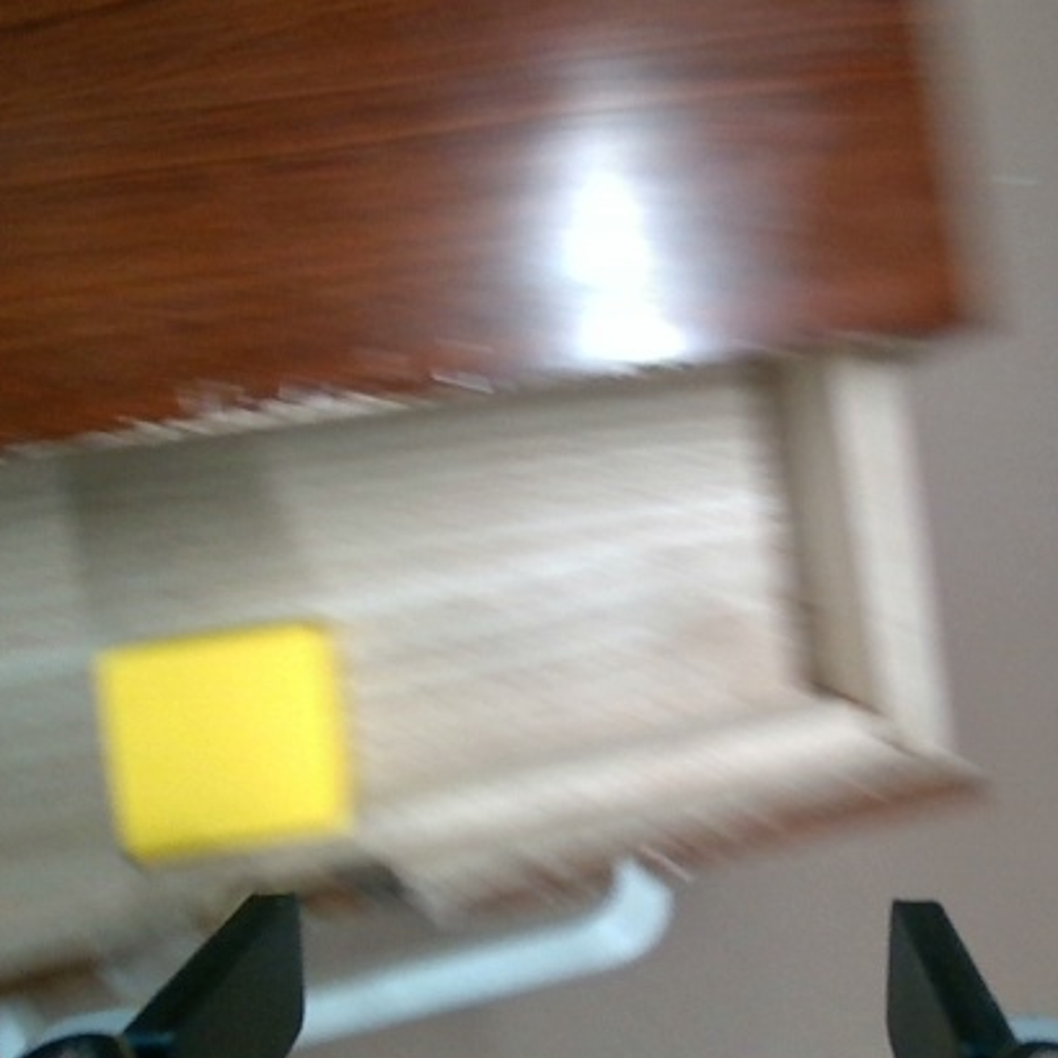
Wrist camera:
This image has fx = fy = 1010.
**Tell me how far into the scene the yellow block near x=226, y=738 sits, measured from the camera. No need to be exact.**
Around 27 cm

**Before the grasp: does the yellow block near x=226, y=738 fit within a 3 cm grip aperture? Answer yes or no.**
No

